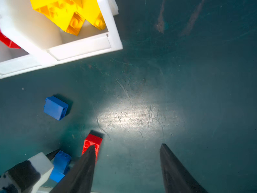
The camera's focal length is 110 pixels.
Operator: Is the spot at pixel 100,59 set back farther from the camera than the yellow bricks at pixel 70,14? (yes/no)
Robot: yes
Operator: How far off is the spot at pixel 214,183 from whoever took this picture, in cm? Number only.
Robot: 23.3
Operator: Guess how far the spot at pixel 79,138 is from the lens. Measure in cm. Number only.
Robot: 24.3
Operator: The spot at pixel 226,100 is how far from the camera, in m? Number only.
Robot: 0.186
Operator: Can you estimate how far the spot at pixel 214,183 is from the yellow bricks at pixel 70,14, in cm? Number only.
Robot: 37.8
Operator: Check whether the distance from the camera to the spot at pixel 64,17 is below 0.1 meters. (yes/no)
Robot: no
